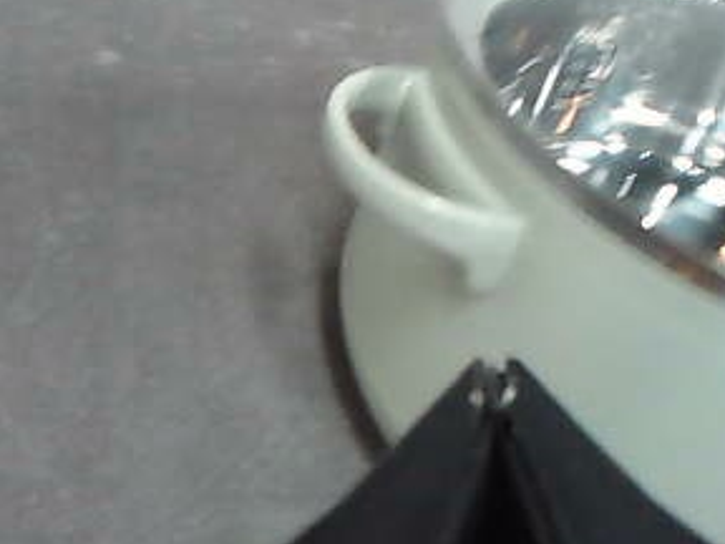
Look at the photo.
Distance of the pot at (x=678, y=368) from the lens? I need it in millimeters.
269
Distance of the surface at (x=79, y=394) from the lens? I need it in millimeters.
372
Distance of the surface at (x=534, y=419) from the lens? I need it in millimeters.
114
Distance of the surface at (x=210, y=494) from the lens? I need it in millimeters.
355
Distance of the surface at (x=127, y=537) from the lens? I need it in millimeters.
338
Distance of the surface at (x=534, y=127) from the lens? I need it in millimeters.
285
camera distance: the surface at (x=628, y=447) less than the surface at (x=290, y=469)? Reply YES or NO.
YES
